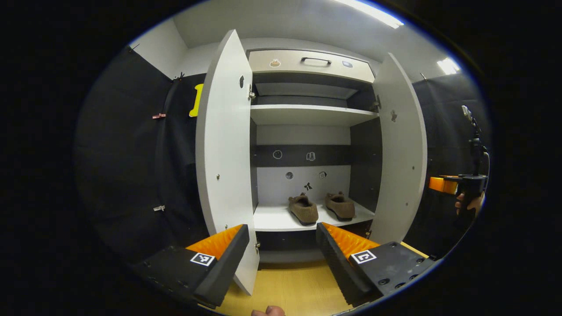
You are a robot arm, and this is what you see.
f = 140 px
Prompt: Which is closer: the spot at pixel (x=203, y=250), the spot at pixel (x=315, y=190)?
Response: The spot at pixel (x=203, y=250).

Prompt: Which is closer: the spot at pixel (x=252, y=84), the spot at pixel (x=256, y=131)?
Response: The spot at pixel (x=252, y=84).

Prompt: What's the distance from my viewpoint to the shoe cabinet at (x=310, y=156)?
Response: Around 27.1 inches.

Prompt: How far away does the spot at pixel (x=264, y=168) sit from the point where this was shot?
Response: Around 26.7 inches.

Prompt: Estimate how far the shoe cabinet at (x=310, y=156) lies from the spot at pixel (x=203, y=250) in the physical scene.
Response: Around 25.8 inches.

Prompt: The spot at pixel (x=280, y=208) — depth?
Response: Around 23.3 inches.

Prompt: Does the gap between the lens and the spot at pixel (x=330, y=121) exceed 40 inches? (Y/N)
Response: N.

